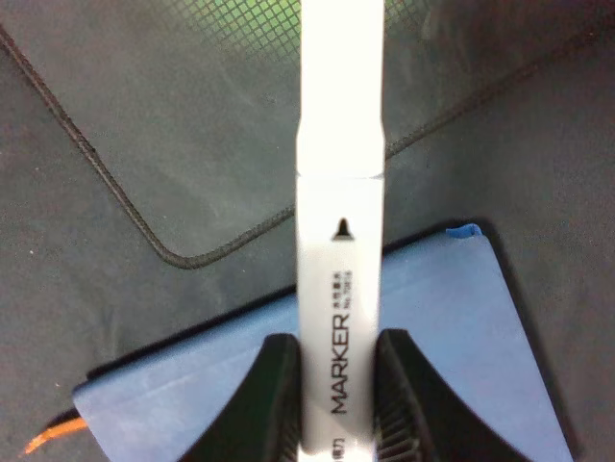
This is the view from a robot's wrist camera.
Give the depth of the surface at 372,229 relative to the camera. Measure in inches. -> Around 4.0 in
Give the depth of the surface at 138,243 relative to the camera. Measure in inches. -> Around 10.6 in
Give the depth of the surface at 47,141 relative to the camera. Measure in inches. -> Around 9.9 in
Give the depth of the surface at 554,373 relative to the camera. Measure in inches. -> Around 11.6 in
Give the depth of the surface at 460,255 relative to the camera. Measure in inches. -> Around 10.2 in
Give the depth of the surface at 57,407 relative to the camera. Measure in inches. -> Around 11.7 in
